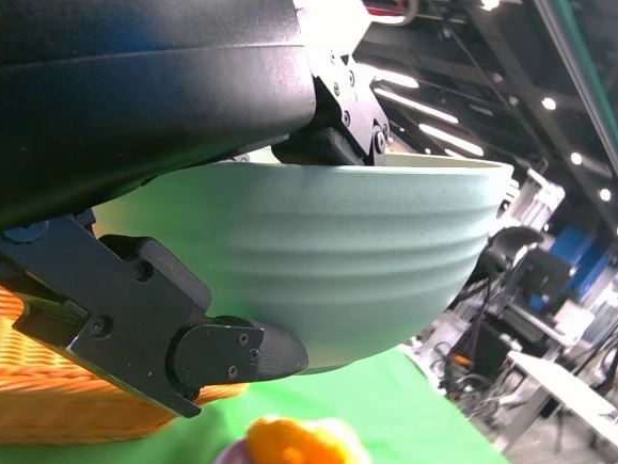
depth to the basket at x=41, y=386 (centimetres) ... 23.8
point x=427, y=51 depth value (centimetres) ... 494.8
point x=590, y=274 or the bowl at x=329, y=255 nearer camera ... bowl at x=329, y=255
point x=310, y=431 depth value (centimetres) ... 33.0
point x=455, y=30 z-depth (centimetres) ... 441.3
point x=565, y=82 camera range (centimetres) ... 414.6
depth reading for point x=309, y=195 (centimetres) ... 13.1
